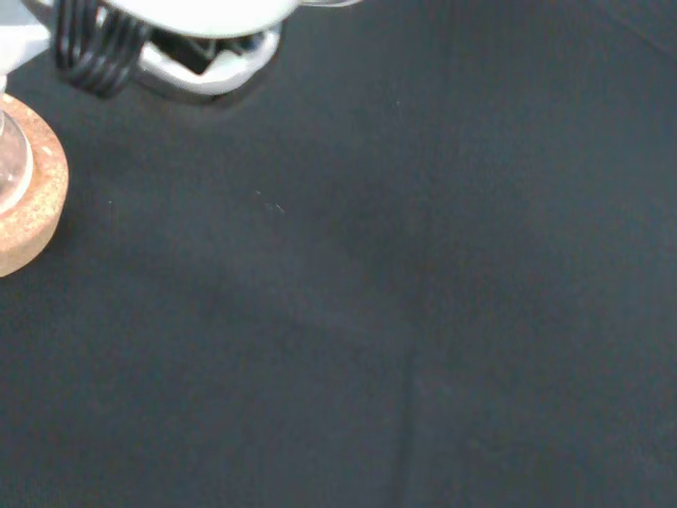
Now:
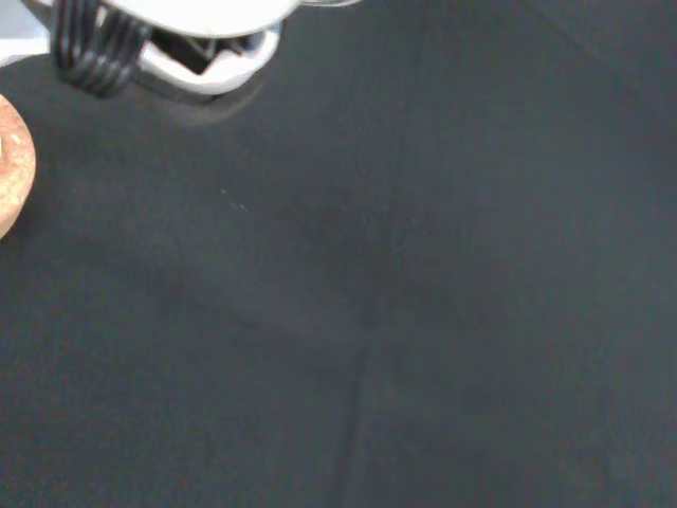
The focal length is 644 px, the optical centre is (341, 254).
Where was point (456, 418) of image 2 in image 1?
[516, 413]
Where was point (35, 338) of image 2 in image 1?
[79, 348]
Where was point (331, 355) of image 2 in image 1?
[379, 352]
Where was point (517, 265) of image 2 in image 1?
[570, 251]
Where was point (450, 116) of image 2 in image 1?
[485, 105]
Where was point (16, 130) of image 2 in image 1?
[47, 143]
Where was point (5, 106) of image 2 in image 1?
[35, 119]
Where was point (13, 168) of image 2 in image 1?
[46, 180]
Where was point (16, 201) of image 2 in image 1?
[51, 212]
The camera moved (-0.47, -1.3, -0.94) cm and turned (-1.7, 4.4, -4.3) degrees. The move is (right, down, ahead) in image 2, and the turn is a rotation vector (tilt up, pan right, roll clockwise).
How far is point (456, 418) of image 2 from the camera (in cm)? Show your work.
Same point in image 1: (516, 413)
Lens distortion: small
With the camera's turn undone = (516, 413) rotated by (1.7, -4.4, 4.3) degrees = (452, 401)
Parallax in y = 401 - 418 = -17 px
Pixels from centre = 401 - 254 = 147 px
Depth = (focal length * move down - pixels from centre * move ahead) / parallax = (644 * (-1.3) - 147 * (-0.94)) / (-17) = (-837.2 - (-138.18)) / (-17) = -699.02 / (-17) = 41.1 cm
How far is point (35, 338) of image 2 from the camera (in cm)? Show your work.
Same point in image 1: (79, 348)
Lens distortion: small
With the camera's turn undone = (79, 348) rotated by (1.7, -4.4, 4.3) degrees = (15, 309)
Parallax in y = 309 - 338 = -29 px
Pixels from centre = 309 - 254 = 55 px
Depth = (focal length * move down - pixels from centre * move ahead) / parallax = (644 * (-1.3) - 55 * (-0.94)) / (-29) = (-837.2 - (-51.7)) / (-29) = -785.5 / (-29) = 27.1 cm
